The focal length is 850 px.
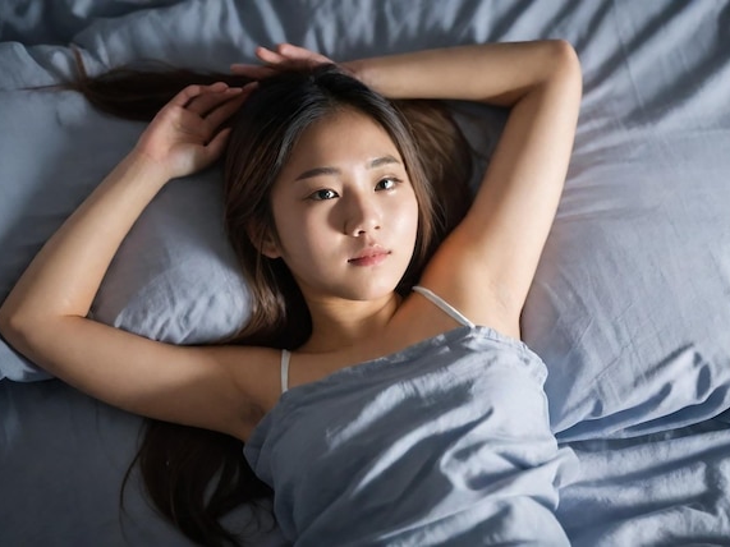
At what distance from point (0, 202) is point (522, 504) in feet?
2.88

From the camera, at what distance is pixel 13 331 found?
1229 millimetres

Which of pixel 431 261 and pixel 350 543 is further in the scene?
pixel 431 261

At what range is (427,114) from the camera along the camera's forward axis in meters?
1.39

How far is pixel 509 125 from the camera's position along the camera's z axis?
4.40 ft

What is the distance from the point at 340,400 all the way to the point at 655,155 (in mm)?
622

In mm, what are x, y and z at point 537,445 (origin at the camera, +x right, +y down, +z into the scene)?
(231, 230, 1136)

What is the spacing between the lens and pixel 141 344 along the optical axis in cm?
124

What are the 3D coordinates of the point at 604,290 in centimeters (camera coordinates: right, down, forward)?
(35, 3, 124)

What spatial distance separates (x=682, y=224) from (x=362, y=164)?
48cm

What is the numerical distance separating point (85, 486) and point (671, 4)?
123cm

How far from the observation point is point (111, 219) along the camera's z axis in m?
1.26

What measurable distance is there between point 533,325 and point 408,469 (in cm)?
31

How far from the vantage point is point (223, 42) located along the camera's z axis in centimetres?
146

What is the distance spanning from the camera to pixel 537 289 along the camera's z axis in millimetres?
1274

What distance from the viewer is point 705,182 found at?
4.21 feet

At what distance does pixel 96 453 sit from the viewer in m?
1.28

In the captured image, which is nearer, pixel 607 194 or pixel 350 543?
pixel 350 543

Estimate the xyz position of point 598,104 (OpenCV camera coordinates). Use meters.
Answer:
(0.38, -0.28, 1.38)

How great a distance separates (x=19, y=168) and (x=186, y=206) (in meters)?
0.26

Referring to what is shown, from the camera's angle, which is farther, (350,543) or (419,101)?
(419,101)
